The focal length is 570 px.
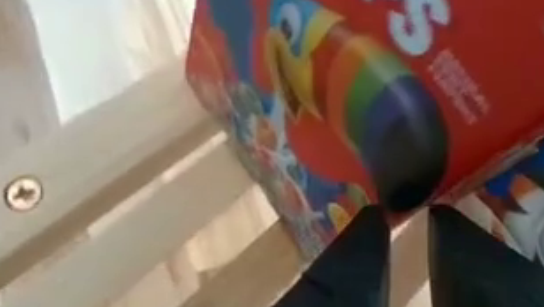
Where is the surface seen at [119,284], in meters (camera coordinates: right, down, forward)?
(-0.037, 0.033, 0.152)

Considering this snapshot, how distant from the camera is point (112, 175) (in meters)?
0.163

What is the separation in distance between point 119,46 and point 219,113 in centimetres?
21.5

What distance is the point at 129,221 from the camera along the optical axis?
15.9 centimetres

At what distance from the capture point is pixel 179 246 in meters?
0.159

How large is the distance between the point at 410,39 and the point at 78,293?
0.349ft

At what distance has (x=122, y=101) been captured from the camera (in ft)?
0.566

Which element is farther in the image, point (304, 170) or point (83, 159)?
point (83, 159)

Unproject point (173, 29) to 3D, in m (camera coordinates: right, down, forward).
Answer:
(-0.061, -0.080, 0.377)

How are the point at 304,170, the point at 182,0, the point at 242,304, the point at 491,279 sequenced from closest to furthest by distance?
the point at 491,279 → the point at 304,170 → the point at 242,304 → the point at 182,0

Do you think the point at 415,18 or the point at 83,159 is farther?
the point at 83,159

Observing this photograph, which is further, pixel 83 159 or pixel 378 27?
pixel 83 159

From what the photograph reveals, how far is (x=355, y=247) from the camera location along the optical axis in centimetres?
8.3

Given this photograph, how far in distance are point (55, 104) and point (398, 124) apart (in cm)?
28.4

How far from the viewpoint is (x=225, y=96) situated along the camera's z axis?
0.521 ft

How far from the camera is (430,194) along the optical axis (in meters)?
0.100

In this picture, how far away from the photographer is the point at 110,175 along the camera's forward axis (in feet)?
0.534

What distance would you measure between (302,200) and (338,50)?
2.03 inches

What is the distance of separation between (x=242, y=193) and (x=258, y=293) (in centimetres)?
2.9

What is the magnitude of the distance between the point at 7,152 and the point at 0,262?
0.192 m

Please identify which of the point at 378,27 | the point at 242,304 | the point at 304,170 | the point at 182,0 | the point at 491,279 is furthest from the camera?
the point at 182,0

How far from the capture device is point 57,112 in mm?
340

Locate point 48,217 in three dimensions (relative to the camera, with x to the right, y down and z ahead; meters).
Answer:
(-0.055, 0.016, 0.155)
